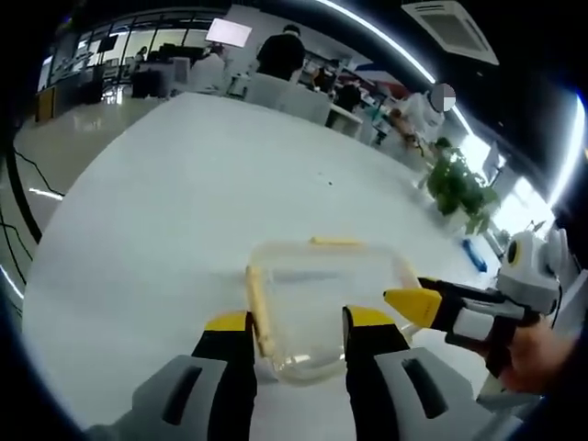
Depth estimate for the potted plant at 464,188, please. [m] No need to be exact. Answer in a sentence.
The distance from the camera to the potted plant at 464,188 is 0.51 m.

depth of the white table at 165,202
[m] No need to be exact. Answer in a sentence.
Measured from the camera, the white table at 165,202 is 0.21 m away.

How far apart, point to point, are pixel 436,132 and the potted plant at 464,188? [m] No need to be exact. Answer in a sentence.
A straight line from pixel 436,132 to the potted plant at 464,188 would be 1.09 m long.

For pixel 445,162 and pixel 417,160, whose distance to the camera is larger? Answer in a sentence.
Of pixel 445,162 and pixel 417,160, the camera is farther from pixel 417,160.

